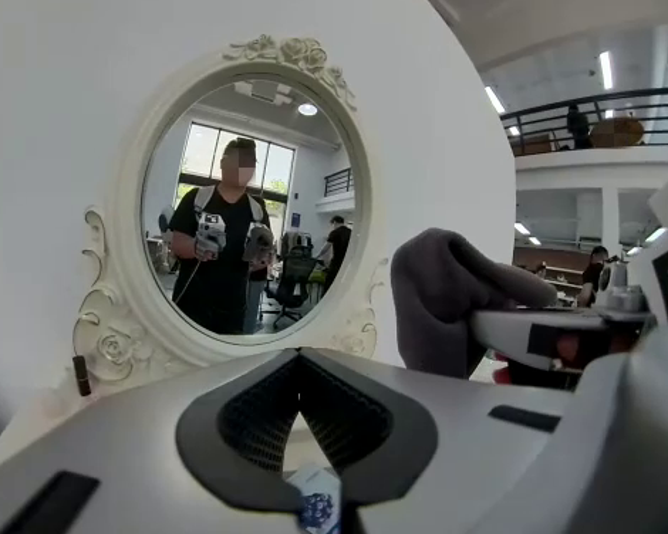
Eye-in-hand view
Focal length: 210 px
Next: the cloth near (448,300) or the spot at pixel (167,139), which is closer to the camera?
It looks like the cloth near (448,300) is nearer.
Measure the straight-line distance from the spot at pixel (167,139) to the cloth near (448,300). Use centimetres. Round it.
About 44 cm, straight-line.
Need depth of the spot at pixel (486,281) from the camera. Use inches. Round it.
Its depth is about 6 in.
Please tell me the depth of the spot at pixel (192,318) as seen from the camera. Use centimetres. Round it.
Its depth is about 33 cm.
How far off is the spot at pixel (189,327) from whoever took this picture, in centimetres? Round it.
I'd say 32 cm.
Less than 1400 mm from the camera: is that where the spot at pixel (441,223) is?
yes
